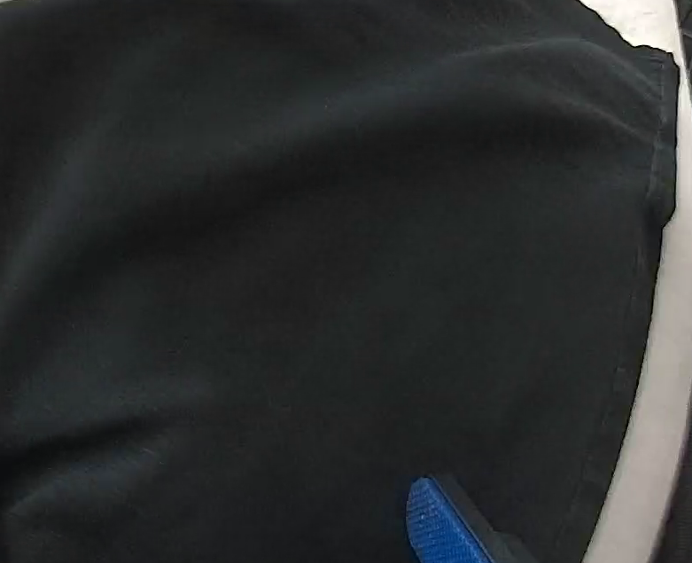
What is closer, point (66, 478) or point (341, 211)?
point (66, 478)

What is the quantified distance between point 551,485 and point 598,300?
5.9 cm

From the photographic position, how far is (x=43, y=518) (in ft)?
0.299

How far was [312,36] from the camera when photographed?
0.511 feet

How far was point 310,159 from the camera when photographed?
13.7 centimetres

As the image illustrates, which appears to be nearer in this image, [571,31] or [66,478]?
[66,478]

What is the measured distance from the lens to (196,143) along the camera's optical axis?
0.420ft

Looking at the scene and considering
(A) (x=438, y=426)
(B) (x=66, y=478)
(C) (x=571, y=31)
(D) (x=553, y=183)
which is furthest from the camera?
(C) (x=571, y=31)

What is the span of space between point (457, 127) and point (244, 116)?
63mm

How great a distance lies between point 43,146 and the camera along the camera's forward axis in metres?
0.119

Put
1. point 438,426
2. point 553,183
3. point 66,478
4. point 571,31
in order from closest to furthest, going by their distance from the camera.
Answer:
point 66,478
point 438,426
point 553,183
point 571,31

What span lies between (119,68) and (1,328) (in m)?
0.076

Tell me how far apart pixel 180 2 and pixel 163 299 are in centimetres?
9.1

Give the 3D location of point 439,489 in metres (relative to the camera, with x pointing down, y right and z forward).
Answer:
(0.041, 0.021, 0.106)

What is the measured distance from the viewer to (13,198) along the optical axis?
11.3cm

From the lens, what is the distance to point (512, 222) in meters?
0.158

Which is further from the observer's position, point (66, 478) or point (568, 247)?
point (568, 247)

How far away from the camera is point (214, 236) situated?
0.125 m

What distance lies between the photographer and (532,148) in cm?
16.9

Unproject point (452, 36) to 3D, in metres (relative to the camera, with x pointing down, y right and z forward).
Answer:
(-0.086, 0.042, 0.181)

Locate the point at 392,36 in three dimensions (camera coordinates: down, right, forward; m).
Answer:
(-0.079, 0.019, 0.168)

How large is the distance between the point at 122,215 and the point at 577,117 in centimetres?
15.5

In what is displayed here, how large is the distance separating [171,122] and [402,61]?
0.077 metres
